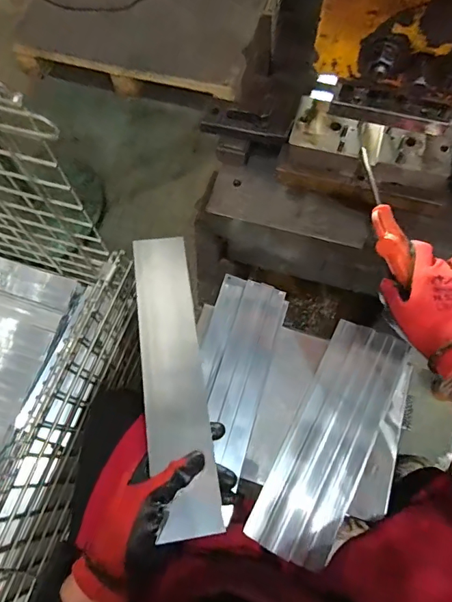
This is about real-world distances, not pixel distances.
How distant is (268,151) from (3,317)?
0.980 m

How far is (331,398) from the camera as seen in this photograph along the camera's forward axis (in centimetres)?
60.8

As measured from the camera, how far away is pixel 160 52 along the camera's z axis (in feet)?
4.692

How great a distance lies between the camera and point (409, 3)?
304mm

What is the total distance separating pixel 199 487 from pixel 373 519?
0.968ft

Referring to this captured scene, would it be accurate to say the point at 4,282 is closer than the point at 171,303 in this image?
No

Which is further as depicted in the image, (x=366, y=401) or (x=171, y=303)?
(x=366, y=401)

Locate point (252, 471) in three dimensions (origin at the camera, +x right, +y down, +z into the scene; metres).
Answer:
(0.036, 0.233, 0.581)

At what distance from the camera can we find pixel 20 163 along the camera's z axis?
0.553 meters

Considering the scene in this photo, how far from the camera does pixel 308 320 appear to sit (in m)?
1.150

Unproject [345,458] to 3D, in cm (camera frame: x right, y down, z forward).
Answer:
(16.1, 21.3, 57.6)

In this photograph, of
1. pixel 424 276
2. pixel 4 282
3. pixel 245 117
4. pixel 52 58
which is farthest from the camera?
pixel 52 58

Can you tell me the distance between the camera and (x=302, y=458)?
58.3 centimetres

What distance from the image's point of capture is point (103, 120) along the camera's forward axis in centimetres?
142.7

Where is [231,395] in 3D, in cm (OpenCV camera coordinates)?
(0.8, 13.2, 59.6)

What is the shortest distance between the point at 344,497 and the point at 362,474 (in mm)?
49

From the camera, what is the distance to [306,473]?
576 millimetres

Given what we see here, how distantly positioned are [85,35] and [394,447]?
159.4cm

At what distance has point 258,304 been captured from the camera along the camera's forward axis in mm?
642

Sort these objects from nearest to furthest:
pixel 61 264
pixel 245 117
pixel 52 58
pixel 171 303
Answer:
pixel 171 303, pixel 245 117, pixel 61 264, pixel 52 58

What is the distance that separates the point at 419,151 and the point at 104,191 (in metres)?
1.104

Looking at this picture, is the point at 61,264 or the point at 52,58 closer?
the point at 61,264

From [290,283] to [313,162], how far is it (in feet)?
2.193
